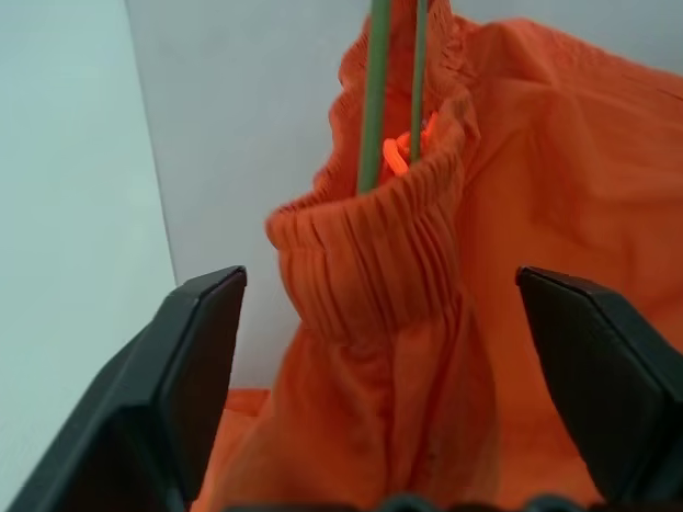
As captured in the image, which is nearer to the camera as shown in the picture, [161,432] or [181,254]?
[161,432]

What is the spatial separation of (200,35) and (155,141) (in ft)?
0.310

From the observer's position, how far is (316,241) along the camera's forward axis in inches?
3.40

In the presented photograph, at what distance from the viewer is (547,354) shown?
9.2cm

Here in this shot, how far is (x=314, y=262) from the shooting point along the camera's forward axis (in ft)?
0.290

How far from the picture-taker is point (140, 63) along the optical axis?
366 millimetres

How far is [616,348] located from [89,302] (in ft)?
1.185

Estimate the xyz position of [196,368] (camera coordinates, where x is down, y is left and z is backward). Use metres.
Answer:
(0.019, 0.024, -0.071)

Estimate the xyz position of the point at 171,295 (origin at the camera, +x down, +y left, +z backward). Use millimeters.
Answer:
(7, 31, -79)

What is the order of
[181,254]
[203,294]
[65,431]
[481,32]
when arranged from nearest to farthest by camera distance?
[65,431] < [203,294] < [481,32] < [181,254]

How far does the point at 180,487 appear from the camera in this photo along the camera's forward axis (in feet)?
0.222

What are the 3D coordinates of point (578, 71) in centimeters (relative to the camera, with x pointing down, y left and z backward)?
(-8.4, -10.8, -19.6)

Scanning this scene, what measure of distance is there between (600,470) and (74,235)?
390mm

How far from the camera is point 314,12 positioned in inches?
12.31

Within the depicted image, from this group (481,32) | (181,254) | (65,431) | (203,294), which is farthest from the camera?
(181,254)

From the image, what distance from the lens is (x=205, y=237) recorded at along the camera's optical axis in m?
0.309

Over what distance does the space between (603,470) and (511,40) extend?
0.179m

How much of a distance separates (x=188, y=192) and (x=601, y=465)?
0.308m

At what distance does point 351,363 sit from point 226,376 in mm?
26

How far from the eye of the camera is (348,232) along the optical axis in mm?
83

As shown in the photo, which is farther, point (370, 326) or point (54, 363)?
point (54, 363)

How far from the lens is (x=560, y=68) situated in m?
0.194
